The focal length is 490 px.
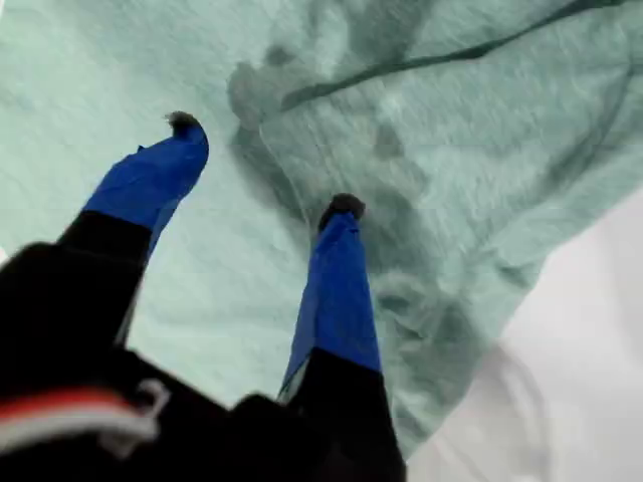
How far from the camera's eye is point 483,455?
0.804 feet

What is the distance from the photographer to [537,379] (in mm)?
213

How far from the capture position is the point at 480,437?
24.1 centimetres

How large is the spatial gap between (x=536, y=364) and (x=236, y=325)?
0.147m

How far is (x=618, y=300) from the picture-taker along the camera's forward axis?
0.604ft

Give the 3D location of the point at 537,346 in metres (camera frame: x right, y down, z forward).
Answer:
(0.091, 0.044, 0.206)

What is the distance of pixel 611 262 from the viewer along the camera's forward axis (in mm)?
179

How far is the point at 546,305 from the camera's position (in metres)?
0.196

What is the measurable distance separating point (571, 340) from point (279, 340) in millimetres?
136

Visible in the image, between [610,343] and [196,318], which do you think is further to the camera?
[196,318]

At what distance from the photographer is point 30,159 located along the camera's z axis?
28.0cm

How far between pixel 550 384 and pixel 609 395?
0.072 feet

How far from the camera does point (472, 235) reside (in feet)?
0.594

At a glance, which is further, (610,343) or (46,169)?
(46,169)

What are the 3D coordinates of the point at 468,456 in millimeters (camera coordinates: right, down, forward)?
(75, 108, 249)

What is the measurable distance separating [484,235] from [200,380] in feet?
0.642

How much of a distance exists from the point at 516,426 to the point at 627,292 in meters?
0.085

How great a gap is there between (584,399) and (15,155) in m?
0.315

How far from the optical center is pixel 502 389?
223 mm

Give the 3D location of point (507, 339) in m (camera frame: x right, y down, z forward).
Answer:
(0.080, 0.042, 0.210)

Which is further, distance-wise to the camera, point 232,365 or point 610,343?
point 232,365
